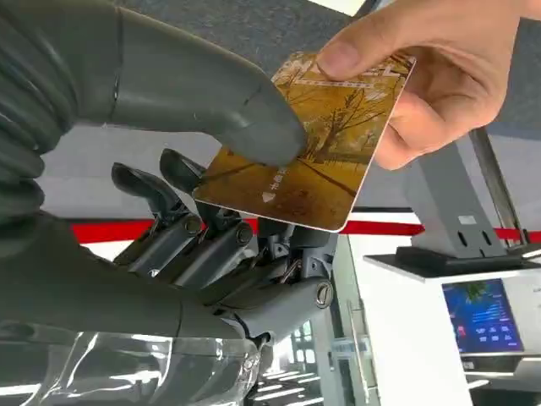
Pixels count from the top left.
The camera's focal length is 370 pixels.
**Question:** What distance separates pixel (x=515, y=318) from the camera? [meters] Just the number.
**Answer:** 5.854

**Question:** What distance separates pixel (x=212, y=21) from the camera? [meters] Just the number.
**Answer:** 1.392

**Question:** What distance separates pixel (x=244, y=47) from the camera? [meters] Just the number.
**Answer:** 1.530

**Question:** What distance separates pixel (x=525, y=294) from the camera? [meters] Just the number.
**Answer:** 5.748

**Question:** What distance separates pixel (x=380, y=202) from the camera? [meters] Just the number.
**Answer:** 3.429

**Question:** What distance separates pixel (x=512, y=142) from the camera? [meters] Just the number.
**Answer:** 2.526

